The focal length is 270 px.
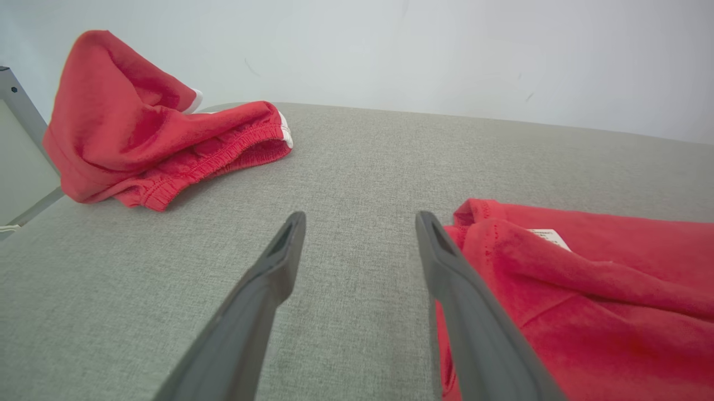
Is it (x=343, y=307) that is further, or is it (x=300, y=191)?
(x=300, y=191)

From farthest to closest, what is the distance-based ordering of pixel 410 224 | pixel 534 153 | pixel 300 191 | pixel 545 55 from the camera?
pixel 545 55, pixel 534 153, pixel 300 191, pixel 410 224

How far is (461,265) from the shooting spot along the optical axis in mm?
82

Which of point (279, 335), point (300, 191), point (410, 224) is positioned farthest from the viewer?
point (300, 191)

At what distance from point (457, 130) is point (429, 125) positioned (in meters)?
0.04

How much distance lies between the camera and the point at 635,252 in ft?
0.58

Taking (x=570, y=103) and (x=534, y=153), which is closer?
(x=534, y=153)

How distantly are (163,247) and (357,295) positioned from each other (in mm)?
147

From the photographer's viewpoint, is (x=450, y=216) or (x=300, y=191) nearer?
(x=450, y=216)

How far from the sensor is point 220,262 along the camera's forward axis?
0.612ft

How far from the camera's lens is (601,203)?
0.760ft

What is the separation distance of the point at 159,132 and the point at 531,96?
61.6cm

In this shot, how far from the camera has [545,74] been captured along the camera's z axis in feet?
1.64

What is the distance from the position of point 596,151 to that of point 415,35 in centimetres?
35.5

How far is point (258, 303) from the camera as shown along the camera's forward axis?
0.07 m

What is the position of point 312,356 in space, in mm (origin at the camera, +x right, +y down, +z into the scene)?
(-23, 79, 147)

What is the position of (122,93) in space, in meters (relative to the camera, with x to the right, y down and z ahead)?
(-0.181, -0.093, 0.204)

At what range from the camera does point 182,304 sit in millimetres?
166

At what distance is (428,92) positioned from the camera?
0.54 m

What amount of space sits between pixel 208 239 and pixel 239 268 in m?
0.04

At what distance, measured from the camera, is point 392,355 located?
0.15 metres

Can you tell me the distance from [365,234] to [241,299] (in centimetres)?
13.8

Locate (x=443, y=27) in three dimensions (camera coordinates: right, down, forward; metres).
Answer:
(0.158, -0.332, 0.477)
